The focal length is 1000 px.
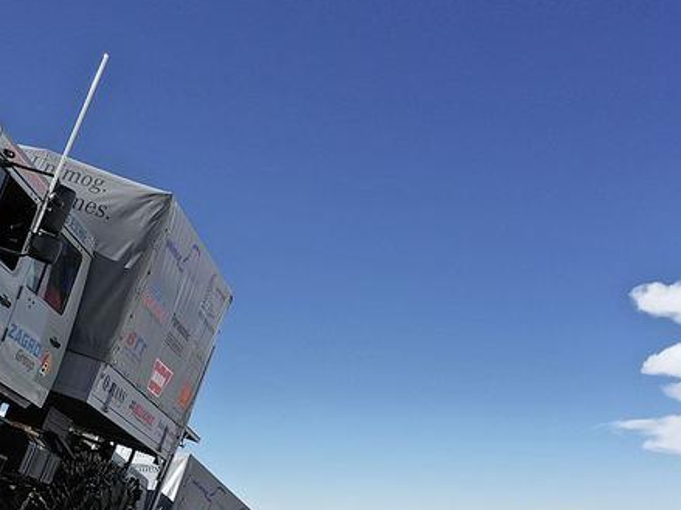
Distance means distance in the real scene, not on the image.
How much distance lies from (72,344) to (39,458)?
43.1 inches

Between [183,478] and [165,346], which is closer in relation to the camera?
[165,346]

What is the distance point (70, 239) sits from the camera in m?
8.55

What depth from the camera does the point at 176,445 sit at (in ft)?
35.4

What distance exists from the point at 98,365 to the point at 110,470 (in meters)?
1.68

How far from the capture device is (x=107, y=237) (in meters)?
9.15

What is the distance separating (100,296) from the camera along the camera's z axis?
29.3ft

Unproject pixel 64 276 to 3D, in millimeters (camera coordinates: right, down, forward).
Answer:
(-2424, 184, 8574)

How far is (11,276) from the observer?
24.8 ft

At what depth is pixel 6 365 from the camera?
760cm

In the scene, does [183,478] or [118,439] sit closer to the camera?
[118,439]

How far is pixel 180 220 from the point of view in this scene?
954 cm

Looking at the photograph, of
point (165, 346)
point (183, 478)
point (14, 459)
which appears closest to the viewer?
point (14, 459)

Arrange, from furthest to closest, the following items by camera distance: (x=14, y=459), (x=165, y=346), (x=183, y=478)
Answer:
1. (x=183, y=478)
2. (x=165, y=346)
3. (x=14, y=459)

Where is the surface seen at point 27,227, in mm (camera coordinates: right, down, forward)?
(-2301, -212, 7157)

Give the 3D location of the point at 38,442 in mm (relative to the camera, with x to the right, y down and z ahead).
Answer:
(-2575, 1598, 8223)

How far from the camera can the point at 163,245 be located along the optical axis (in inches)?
365

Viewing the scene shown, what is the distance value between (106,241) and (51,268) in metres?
0.88

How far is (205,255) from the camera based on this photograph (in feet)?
34.2

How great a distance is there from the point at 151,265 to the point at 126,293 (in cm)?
38

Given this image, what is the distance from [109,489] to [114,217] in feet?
9.13

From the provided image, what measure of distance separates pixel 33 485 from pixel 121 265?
2287mm

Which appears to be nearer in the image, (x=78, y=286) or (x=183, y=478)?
(x=78, y=286)
